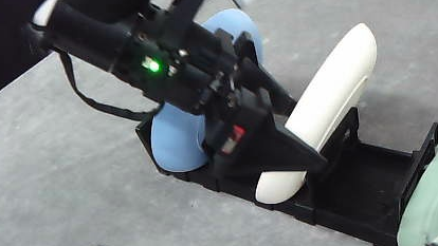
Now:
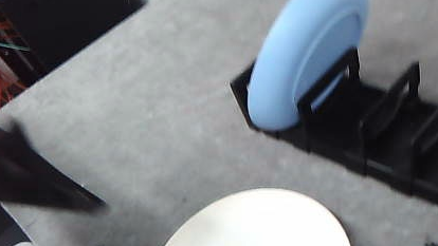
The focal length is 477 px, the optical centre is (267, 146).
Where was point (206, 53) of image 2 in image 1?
[112, 100]
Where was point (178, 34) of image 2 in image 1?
[82, 83]
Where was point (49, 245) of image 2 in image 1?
out of view
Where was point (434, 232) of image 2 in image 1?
out of view
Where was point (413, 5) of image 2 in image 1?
[306, 46]
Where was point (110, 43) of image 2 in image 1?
[10, 96]
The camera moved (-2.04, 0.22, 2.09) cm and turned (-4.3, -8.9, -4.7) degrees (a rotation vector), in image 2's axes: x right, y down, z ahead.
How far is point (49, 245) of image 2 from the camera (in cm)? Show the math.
In image 1: out of view, so can't triangulate
Depth by eye ≈ 57.7 cm
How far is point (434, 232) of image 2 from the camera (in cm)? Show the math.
In image 1: out of view, so can't triangulate
Depth by eye ≈ 44.4 cm
